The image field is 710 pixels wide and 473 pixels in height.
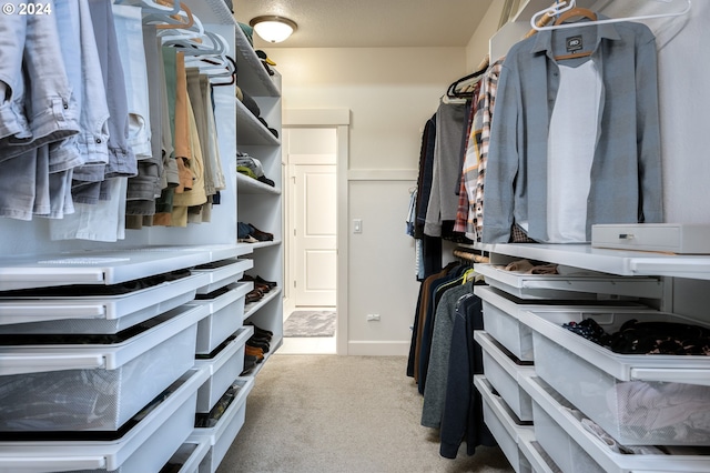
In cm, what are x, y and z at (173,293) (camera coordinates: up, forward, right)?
(-13, 93, -43)

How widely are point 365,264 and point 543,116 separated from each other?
2.13m

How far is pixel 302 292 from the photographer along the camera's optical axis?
16.6ft

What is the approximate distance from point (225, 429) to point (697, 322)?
1.39m

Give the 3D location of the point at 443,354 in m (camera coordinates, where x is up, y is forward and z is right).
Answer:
(-0.56, 1.88, 0.42)

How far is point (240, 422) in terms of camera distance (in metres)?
1.54

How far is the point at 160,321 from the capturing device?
103 cm

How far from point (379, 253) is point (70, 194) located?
259 cm

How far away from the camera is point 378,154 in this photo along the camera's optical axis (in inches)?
127

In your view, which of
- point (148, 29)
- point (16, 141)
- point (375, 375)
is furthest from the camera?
point (375, 375)

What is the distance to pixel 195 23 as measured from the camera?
1.30 metres

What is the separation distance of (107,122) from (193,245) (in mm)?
877

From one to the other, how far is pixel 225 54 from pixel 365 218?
1.82 meters

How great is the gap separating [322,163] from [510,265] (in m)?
3.94

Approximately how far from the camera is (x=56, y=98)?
2.09ft

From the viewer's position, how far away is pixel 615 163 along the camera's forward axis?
3.89 feet

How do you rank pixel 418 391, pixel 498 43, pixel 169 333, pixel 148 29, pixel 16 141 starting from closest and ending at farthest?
pixel 16 141, pixel 169 333, pixel 148 29, pixel 498 43, pixel 418 391

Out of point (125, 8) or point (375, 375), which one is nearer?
point (125, 8)

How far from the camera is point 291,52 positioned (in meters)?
3.21

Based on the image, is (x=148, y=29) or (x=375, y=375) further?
(x=375, y=375)

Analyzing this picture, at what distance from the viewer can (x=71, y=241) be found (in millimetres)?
1266

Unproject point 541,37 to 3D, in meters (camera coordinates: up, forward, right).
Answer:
(0.65, 1.29, 0.61)

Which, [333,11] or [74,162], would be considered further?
[333,11]
